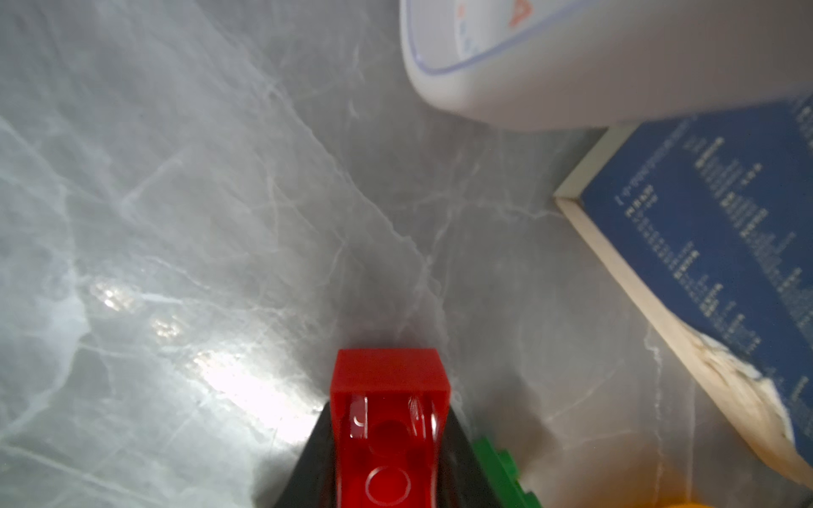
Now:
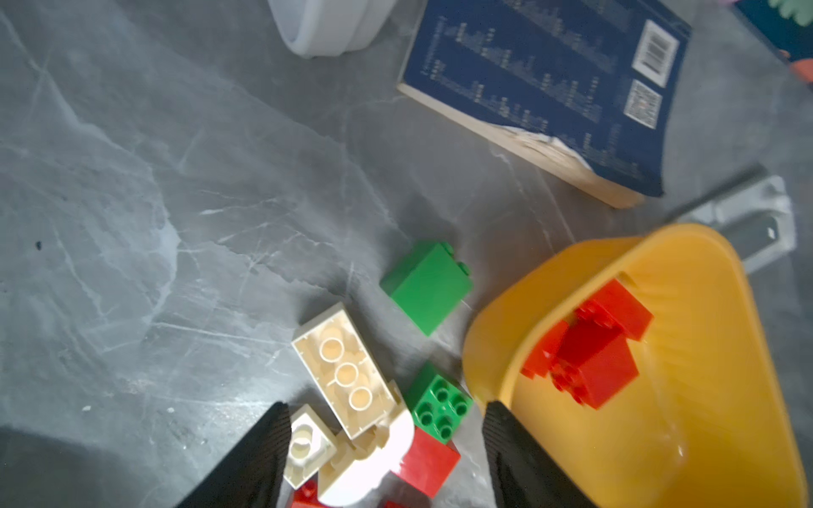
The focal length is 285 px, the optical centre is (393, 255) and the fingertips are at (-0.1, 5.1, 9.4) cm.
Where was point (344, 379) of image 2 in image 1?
out of view
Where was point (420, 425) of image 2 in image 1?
out of view
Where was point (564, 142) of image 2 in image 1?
[775, 388]
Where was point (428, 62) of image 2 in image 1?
[634, 184]
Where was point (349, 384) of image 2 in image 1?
out of view
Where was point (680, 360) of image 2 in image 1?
out of view
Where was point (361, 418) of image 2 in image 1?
out of view
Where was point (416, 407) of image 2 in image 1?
out of view
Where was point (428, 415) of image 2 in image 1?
out of view
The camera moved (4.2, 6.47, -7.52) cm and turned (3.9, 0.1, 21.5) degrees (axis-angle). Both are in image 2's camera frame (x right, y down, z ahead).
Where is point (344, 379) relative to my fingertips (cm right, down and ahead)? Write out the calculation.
Match in image 1: out of view, so can't triangulate
Depth ≈ 15.7 cm
Right of the camera ≈ -2.7 cm
Down from the camera ≈ 6.4 cm
From the fingertips = (right, down, depth) − fingertips = (-2.7, 6.4, 15.7) − (-0.1, 5.1, 9.4) = (-2.6, 1.3, 6.3) cm
Between the fingers? no
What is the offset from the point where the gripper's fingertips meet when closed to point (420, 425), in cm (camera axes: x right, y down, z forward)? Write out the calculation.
Match in image 1: out of view, so can't triangulate
Depth ≈ 17.4 cm
Right of the camera ≈ 1.7 cm
Down from the camera ≈ 9.7 cm
From the fingertips = (right, down, depth) − fingertips = (1.7, 9.7, 17.4) − (-0.1, 5.1, 9.4) = (1.8, 4.6, 8.0) cm
Between the fingers? no
